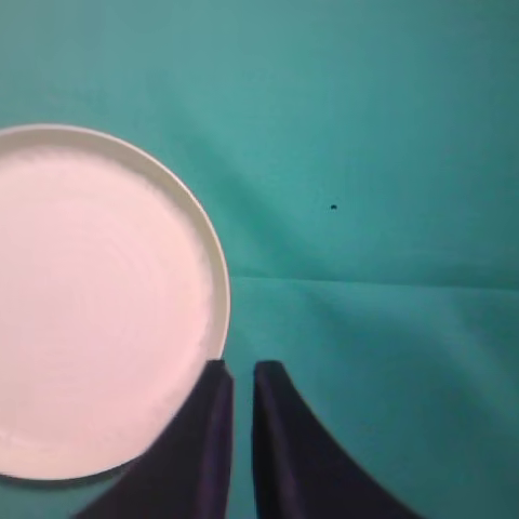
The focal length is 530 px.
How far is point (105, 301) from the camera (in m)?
0.315
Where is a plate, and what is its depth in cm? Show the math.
Location: (60, 304)
Edges: (63, 125), (63, 479)
Size in the image = 479 − 125 = 354 px
True size ≈ 19.8 cm
Depth = focal length × true size / size in the image = 530 × 19.8 / 354 = 29.6 cm
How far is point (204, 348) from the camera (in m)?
0.313
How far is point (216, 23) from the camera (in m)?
0.327
